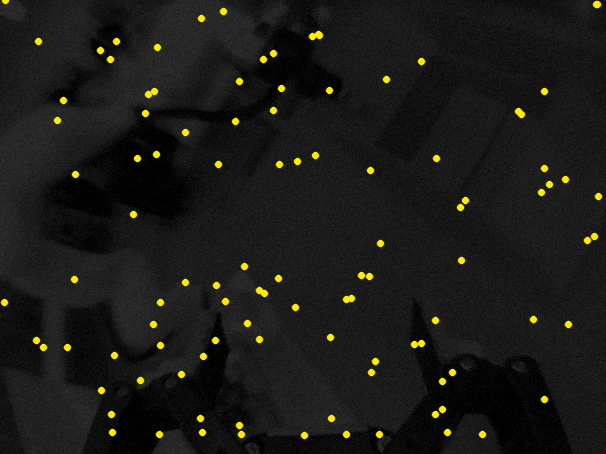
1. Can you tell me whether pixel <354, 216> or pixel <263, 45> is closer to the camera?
Pixel <263, 45>, it seems.
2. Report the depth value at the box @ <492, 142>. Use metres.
It's 0.503 metres away.
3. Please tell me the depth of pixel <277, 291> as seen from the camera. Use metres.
Estimated at 0.713 metres.
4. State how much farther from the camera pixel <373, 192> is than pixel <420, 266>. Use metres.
by 0.100 metres
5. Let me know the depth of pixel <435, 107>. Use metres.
Estimated at 0.562 metres.
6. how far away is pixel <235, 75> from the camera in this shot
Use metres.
It's about 1.301 metres away.
